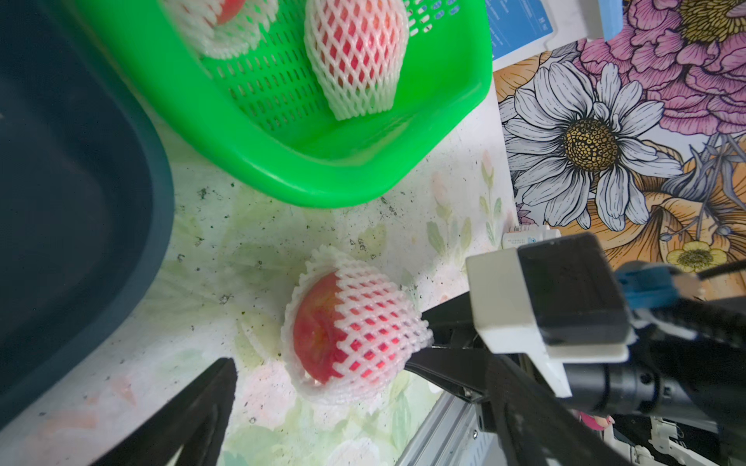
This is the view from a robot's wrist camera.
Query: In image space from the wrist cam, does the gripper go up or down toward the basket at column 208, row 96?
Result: I'd say up.
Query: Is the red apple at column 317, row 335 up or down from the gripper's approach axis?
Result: Go down.
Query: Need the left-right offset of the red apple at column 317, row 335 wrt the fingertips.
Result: It comes to 2.6 cm left.
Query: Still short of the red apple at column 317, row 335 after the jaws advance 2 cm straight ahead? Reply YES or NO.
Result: YES
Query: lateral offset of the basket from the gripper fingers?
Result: Roughly 3.9 cm left for the basket.
